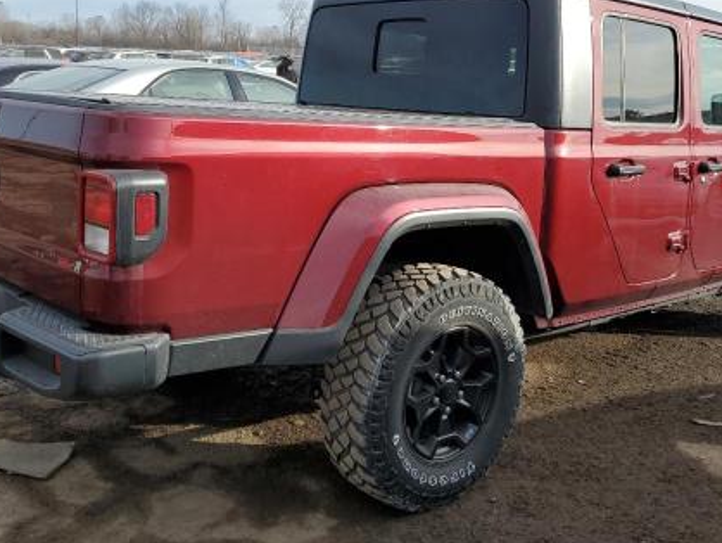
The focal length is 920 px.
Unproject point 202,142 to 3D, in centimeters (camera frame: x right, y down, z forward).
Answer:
(-45, -37, 264)

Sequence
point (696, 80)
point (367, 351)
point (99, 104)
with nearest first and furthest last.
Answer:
point (99, 104) → point (367, 351) → point (696, 80)

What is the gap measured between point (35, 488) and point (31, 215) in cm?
118

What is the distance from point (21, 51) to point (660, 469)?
2690 centimetres

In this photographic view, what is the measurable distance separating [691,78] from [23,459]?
3523 millimetres

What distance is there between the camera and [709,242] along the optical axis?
4627 mm

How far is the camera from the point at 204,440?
4024mm

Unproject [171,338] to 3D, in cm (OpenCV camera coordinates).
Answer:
(-56, 20, 275)

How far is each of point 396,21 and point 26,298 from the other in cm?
230

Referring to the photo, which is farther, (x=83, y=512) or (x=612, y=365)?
(x=612, y=365)

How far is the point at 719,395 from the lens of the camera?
476 centimetres

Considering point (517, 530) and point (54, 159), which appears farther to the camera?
point (517, 530)

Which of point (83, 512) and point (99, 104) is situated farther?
point (83, 512)

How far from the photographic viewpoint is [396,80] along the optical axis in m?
4.43

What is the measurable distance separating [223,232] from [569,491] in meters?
1.78

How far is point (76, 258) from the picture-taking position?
8.92 feet

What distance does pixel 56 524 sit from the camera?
3.29m

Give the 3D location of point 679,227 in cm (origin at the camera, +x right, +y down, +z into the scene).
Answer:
(153, -21, 436)

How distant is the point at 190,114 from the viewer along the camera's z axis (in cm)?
263

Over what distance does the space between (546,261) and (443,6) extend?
1.34m

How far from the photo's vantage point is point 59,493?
11.6 feet

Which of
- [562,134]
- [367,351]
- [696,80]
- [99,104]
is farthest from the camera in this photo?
[696,80]

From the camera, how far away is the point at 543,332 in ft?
13.2
